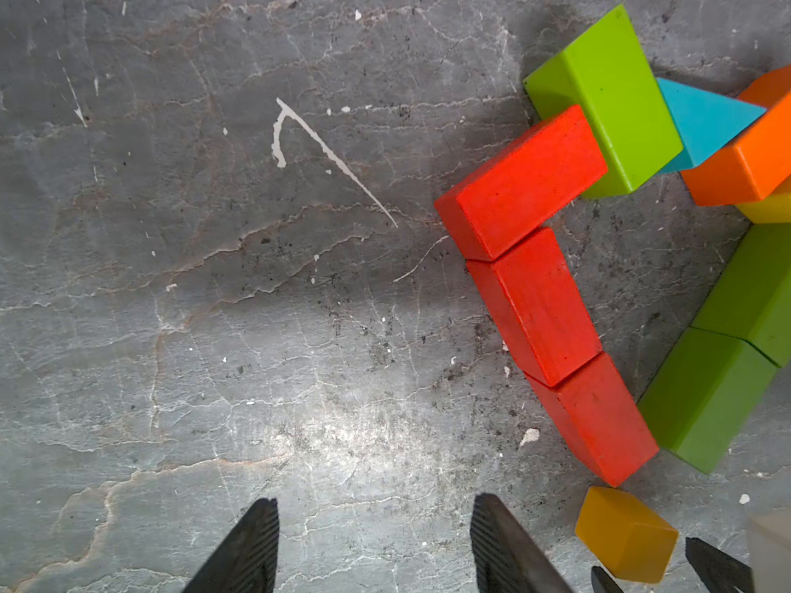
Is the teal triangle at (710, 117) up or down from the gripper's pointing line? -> It's up.
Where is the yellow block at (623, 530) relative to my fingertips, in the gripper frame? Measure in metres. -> Go 0.125 m right, 0.086 m down and 0.058 m forward.
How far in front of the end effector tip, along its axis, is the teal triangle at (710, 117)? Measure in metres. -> It's 0.107 m.
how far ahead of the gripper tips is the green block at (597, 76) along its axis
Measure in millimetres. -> About 102 mm, forward only.
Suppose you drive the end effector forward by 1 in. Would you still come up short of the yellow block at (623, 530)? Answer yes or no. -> yes
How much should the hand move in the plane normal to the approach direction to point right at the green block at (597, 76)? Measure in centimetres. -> Aligning the claw with the green block at (597, 76) in the end effector's frame takes 8.5 cm right and 10.2 cm up.
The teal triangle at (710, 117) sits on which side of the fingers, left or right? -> The teal triangle at (710, 117)? right.
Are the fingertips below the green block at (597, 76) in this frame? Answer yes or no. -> Yes.
